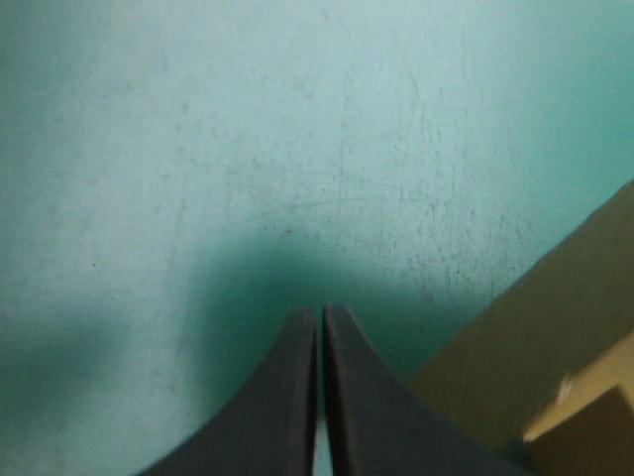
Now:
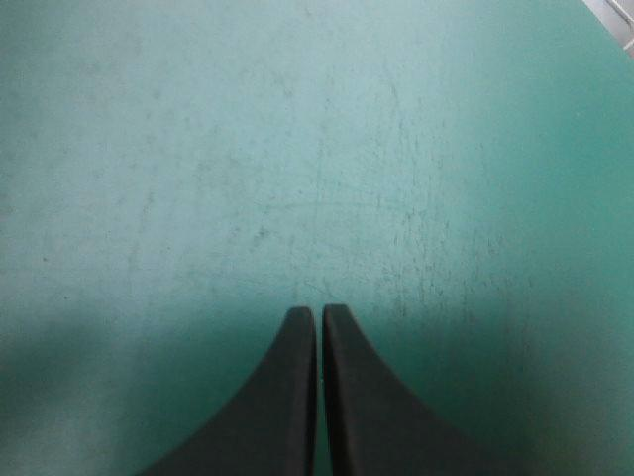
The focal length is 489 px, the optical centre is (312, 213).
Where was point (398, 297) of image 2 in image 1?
[424, 286]
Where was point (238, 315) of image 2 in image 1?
[268, 309]
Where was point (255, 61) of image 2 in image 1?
[275, 68]
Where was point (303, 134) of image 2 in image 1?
[324, 134]
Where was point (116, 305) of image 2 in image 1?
[157, 303]
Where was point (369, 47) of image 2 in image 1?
[388, 42]
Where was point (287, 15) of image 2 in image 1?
[305, 20]
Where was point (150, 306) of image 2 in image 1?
[187, 303]
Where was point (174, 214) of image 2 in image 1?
[206, 218]
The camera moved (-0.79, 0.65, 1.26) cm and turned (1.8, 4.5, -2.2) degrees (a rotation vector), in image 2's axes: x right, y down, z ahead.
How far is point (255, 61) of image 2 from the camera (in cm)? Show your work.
In image 1: (275, 68)
Lens distortion: small
With the camera's turn undone = (275, 68) rotated by (-1.8, -4.5, 2.2) degrees = (242, 81)
Disparity in y = 81 - 61 = 20 px
Pixels from centre = 81 - 213 = -132 px
Depth = (focal length * move down - pixels from centre * move ahead) / disparity = (489 * 0.65 - (-132) * 1.26) / 20 = (317.85 - (-166.32)) / 20 = 484.17 / 20 = 24.2 cm
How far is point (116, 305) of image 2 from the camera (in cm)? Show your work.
In image 1: (157, 303)
Lens distortion: small
With the camera's turn undone = (157, 303) rotated by (-1.8, -4.5, 2.2) degrees = (109, 315)
Disparity in y = 315 - 305 = 10 px
Pixels from centre = 315 - 213 = 102 px
Depth = (focal length * move down - pixels from centre * move ahead) / disparity = (489 * 0.65 - 102 * 1.26) / 10 = (317.85 - 128.52) / 10 = 189.33 / 10 = 18.9 cm
